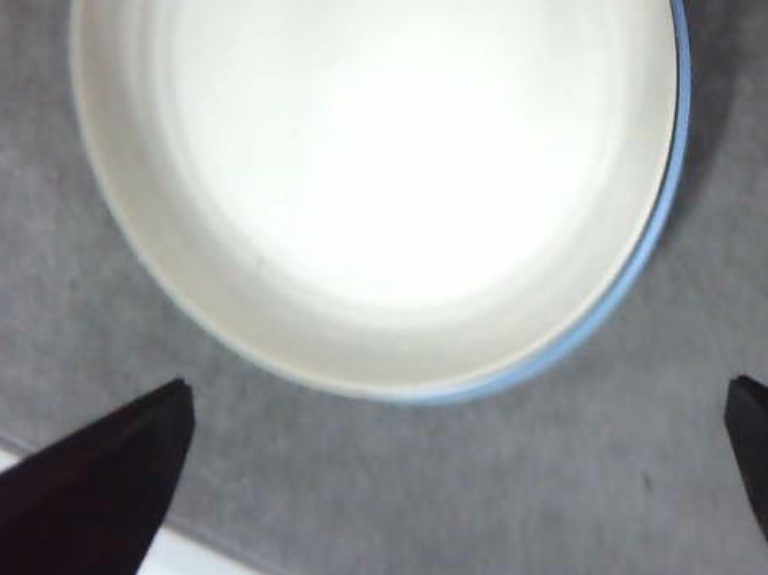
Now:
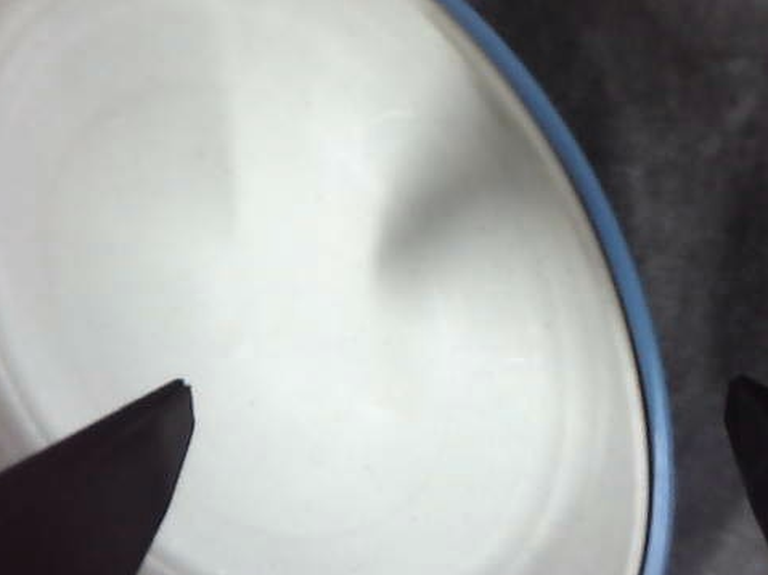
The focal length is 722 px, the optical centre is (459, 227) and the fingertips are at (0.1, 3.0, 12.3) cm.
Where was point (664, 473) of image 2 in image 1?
[687, 83]
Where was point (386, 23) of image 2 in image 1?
out of view
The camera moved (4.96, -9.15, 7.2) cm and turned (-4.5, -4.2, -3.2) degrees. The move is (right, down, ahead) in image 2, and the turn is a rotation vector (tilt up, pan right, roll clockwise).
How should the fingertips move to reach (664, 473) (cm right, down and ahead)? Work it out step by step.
Match in image 1: (687, 83)
Lens distortion: small
Corrected for the turn = (687, 83) rotated by (4.5, 4.2, 3.2) degrees = (761, 33)
Disparity in y = 33 - 473 = -440 px
Pixels from centre = 33 - 227 = -194 px
Depth = (focal length * move down - pixels from centre * move ahead) / disparity = (722 * (-9.15) - (-194) * 7.2) / (-440) = (-6606.3 - (-1396.8)) / (-440) = -5209.5 / (-440) = 11.8 cm
Right of the camera = (x - centre x) * depth / focal length = (664 - 459) * 11.8 / 722 = 3.4 cm
Down from the camera = (y - centre y) * depth / focal length = (473 - 227) * 11.8 / 722 = 4.0 cm
Offset = (right, down, depth) - fingertips = (3.4, 4.0, 11.8) - (0.1, 3.0, 12.3) = (3.3, 1.0, -0.5) cm
Between the fingers? maybe
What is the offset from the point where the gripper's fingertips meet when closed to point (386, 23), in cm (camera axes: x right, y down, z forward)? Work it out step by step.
Match in image 1: out of view, so can't triangulate
Depth ≈ 12.9 cm
Right of the camera = (x - centre x) * depth / focal length = (386 - 459) * 12.9 / 722 = -1.3 cm
Down from the camera = (y - centre y) * depth / focal length = (23 - 227) * 12.9 / 722 = -3.6 cm
Offset = (right, down, depth) - fingertips = (-1.3, -3.6, 12.9) - (0.1, 3.0, 12.3) = (-1.4, -6.6, 0.6) cm
Between the fingers? no
